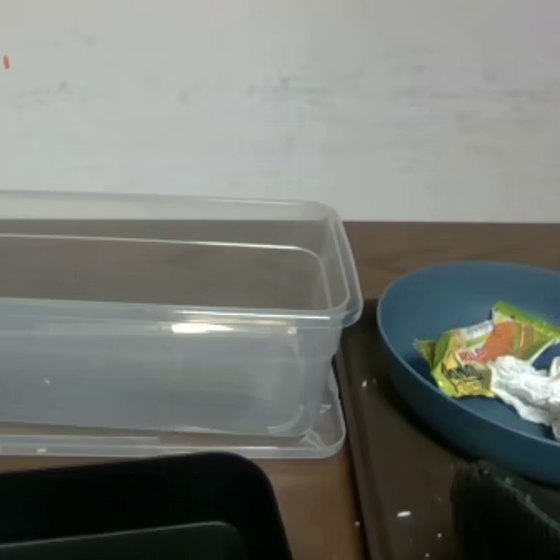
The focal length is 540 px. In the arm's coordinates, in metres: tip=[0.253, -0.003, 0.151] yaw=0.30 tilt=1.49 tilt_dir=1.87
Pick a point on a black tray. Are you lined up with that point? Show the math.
Black tray: at (94, 535)
Where the gripper would land if lowered straight down: below the picture
Offset right in the picture: about -0.054 m
Offset up in the picture: about 0.106 m
Picture right, in the arm's axes = (cos(yaw), sin(yaw)) = (cos(0.30), sin(0.30)) = (0.955, 0.296)
Picture up, in the arm's axes = (-sin(yaw), cos(yaw)) = (-0.296, 0.955)
Move = offset right * picture right + offset up * picture up = -0.054 * (0.955, 0.296) + 0.106 * (-0.296, 0.955) = (-0.083, 0.085) m
New position = tip + move = (0.253, -0.003) + (-0.083, 0.085) = (0.170, 0.082) m
Distance to move = sqrt((-0.083)^2 + 0.085^2) = 0.119 m
Lined up (within 0.02 m)? 0.119 >= 0.02, so no
